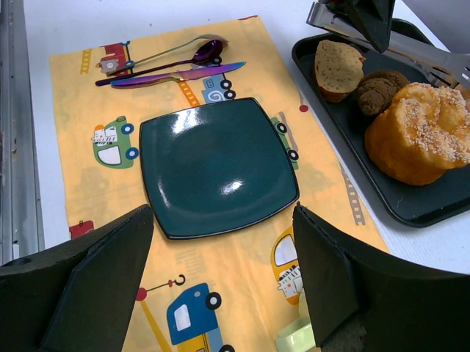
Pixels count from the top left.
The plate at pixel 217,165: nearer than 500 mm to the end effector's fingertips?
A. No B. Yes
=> B.
